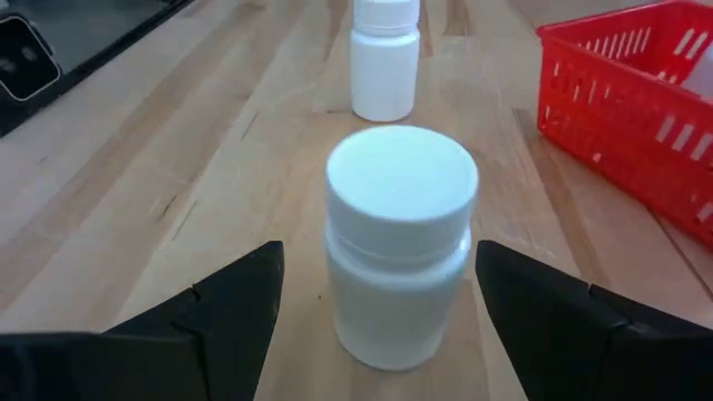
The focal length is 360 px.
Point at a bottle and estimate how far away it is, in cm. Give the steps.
Location: (402, 170)
Endpoints: (325, 245), (469, 250)
Apparent size = √((469 - 325)² + (250 - 245)²) = 144 px
Physical size ≈ 3.7 cm
Depth = focal length × physical size / apparent size = 360 × 3.7 / 144 = 9.2 cm
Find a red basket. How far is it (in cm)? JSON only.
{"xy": [630, 123], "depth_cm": 15.7}
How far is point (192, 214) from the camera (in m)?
0.172
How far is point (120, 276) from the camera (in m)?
0.147
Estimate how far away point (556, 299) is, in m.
0.073
